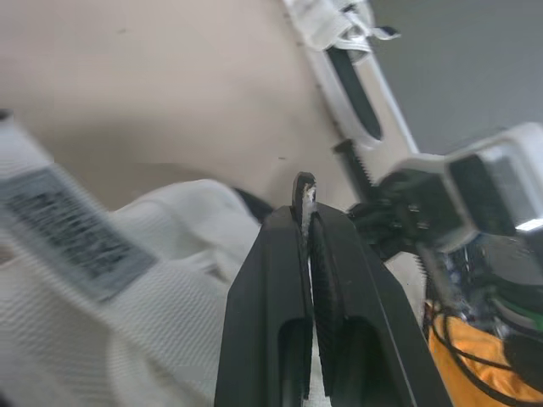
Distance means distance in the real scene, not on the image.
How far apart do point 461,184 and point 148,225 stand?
140mm

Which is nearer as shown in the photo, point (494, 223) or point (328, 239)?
point (328, 239)

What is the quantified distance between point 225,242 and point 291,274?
7.1 centimetres

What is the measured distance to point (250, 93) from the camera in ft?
0.842

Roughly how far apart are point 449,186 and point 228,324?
14.4 centimetres

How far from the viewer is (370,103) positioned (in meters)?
0.413

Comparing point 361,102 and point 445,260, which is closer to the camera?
point 445,260

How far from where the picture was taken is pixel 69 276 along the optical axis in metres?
0.074

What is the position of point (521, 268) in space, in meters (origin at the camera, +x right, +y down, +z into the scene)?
(0.130, 0.036, 0.176)

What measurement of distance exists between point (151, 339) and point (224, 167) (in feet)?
0.439

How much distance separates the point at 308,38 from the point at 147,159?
0.260 m

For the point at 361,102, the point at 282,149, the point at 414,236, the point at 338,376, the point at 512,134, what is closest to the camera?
the point at 338,376

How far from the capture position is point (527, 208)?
140 mm

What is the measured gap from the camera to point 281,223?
0.082 metres

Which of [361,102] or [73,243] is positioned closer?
[73,243]

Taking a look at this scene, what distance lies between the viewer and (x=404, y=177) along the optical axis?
19.2 cm

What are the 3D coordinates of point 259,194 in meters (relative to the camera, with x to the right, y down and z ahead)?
(-0.010, -0.004, 0.219)

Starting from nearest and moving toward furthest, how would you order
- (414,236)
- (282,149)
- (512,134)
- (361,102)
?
(512,134) → (414,236) → (282,149) → (361,102)

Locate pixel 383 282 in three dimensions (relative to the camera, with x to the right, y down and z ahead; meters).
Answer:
(0.022, 0.016, 0.067)

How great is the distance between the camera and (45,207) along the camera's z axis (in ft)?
0.255

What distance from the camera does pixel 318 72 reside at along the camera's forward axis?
1.169 feet

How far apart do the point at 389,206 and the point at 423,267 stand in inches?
1.64

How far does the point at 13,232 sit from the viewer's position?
7.1cm
